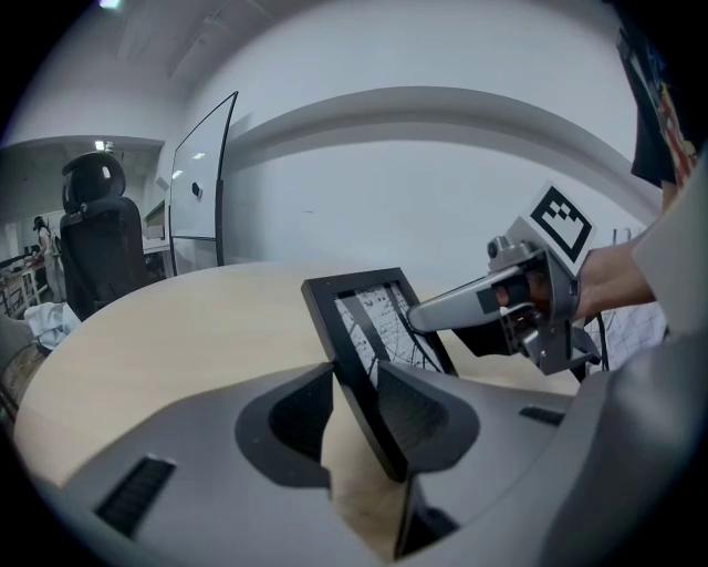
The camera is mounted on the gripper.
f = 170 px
**Estimate the real-world distance between the spot at (413, 264) and the spot at (365, 137).**
62.4cm

**I'm trying to figure out if the spot at (365, 137) or the spot at (287, 195) is closer to the camera. Which?**
the spot at (365, 137)

**distance camera the spot at (405, 220)**
66.6cm

**Not the pixel distance, the real one: how far is the spot at (212, 302) from the spot at (287, 195)?**
79.2cm

**For this photo, is the spot at (413, 264) or the spot at (323, 251) closer to the camera?**
the spot at (413, 264)

**Measure the straight-line distance from the spot at (214, 339) to the spot at (405, 220).**
72.0cm

**What depth would a depth sensor at the camera report for the spot at (212, 302)?**
30.5cm

**Let me know the depth of the spot at (214, 339).**
20.1cm

